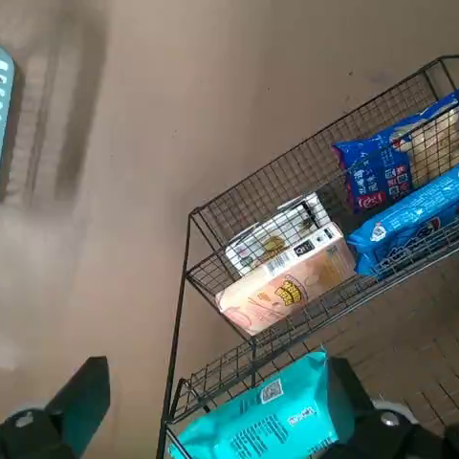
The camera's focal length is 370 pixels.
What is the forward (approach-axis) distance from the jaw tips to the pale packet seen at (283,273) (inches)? 9.3 in in the pointing direction.
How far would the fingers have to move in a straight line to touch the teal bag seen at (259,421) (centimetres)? The fingertips are 9.4 cm from the teal bag seen at (259,421).
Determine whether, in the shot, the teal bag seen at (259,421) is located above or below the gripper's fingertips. In the shot, the teal bag seen at (259,421) is below the gripper's fingertips.
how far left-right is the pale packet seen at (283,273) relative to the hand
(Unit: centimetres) 5.2 cm to the right, approximately.
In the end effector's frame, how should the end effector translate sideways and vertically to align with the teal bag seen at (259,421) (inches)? The alignment correction needed for the teal bag seen at (259,421) in gripper coordinates is 0.8 in to the right and 2.7 in down.
